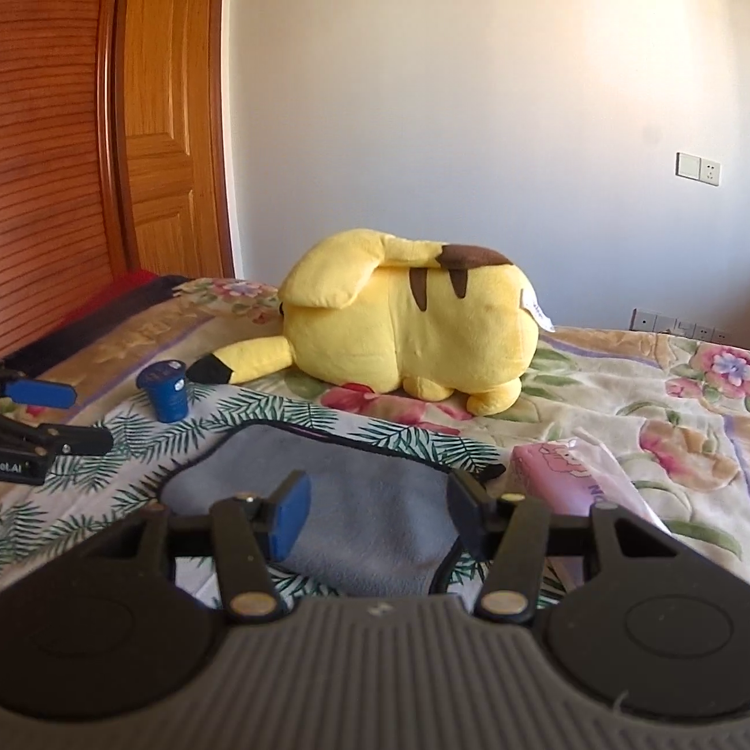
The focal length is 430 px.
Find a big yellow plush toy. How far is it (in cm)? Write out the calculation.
Location: (380, 311)
Edge pixels: (365, 385), (383, 233)
Apparent size = sqrt((383 - 365)^2 + (385 - 233)^2) = 153 px
True size: about 21.8 cm
Distance = focal length * true size / apparent size = 430 * 21.8 / 153 = 61.3 cm
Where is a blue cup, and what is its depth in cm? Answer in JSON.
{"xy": [162, 381], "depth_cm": 48.5}
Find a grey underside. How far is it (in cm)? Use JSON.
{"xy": [377, 535], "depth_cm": 35.0}
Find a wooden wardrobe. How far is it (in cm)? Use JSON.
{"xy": [69, 123], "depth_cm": 59.6}
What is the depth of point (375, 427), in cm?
51.0
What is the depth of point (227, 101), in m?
1.533
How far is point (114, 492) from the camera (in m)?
0.393
